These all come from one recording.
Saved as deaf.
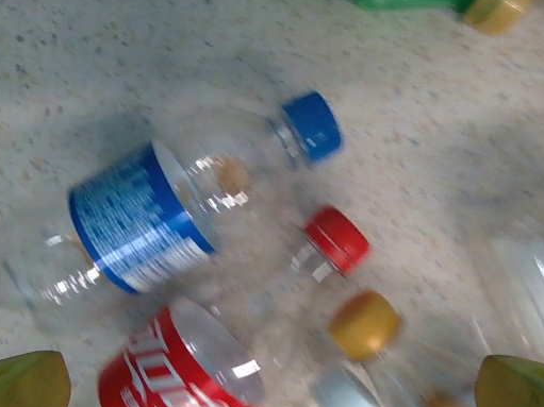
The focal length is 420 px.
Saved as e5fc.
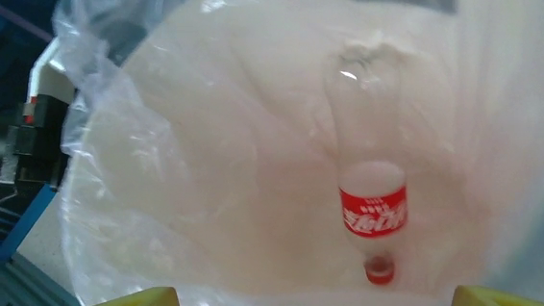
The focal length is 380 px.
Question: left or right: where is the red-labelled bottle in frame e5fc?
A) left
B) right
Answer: B

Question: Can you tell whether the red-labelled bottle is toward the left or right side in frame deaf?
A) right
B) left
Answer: B

